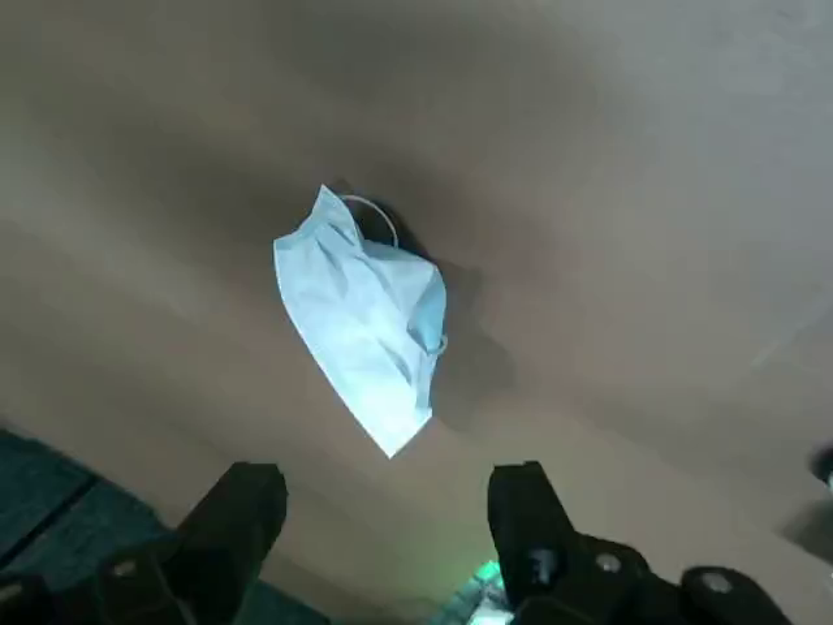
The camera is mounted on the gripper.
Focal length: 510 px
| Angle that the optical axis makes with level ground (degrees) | 55° |
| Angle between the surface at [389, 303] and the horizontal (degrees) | 29° |
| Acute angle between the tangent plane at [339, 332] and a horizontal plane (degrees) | 12° |
